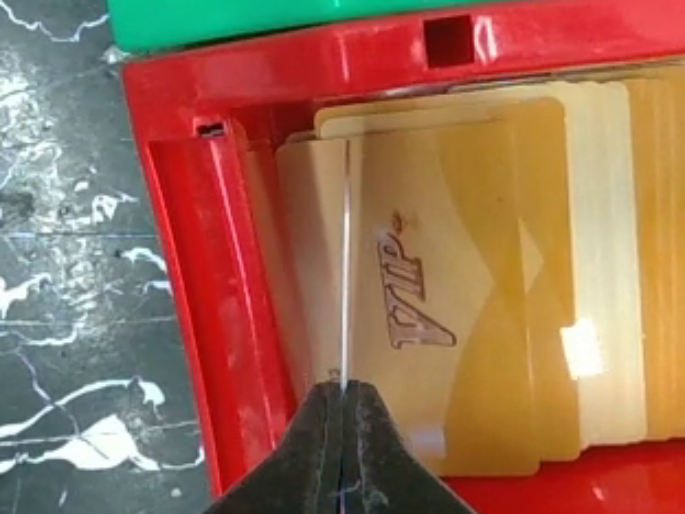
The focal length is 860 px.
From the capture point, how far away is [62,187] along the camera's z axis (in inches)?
8.07

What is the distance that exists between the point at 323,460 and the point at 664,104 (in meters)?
0.120

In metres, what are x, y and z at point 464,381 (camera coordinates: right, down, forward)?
(0.029, 0.029, 0.202)

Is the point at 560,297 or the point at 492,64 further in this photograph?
the point at 560,297

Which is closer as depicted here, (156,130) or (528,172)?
(156,130)

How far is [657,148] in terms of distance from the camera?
186 mm

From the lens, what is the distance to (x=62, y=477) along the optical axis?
22.3 cm

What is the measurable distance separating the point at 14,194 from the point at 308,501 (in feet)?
0.464

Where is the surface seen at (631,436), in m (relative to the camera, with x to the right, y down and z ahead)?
(0.069, 0.043, 0.203)

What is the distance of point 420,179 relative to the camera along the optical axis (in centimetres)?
19.1

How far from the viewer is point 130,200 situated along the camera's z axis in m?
0.206

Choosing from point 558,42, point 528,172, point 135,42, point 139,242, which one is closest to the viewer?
point 558,42

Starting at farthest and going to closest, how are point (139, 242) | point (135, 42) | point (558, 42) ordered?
point (139, 242)
point (135, 42)
point (558, 42)

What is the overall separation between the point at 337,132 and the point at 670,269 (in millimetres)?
81

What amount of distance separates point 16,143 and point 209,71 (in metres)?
0.077

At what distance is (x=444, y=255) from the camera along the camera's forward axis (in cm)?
19.5

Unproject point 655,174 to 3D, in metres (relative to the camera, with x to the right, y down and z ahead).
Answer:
(0.068, -0.018, 0.188)

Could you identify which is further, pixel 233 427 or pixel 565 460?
pixel 565 460

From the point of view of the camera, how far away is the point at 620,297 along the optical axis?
0.195 meters

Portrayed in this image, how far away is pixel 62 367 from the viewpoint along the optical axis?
0.215 metres

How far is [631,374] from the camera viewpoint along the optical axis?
0.654ft

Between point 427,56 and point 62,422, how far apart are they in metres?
0.145

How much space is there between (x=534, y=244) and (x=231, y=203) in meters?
0.070
